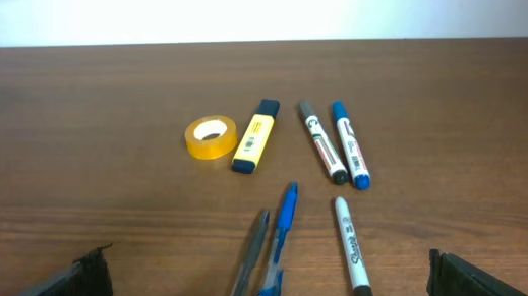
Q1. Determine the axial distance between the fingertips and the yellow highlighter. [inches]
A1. 10.2 inches along the approach axis.

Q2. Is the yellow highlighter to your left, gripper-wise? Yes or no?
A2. Yes

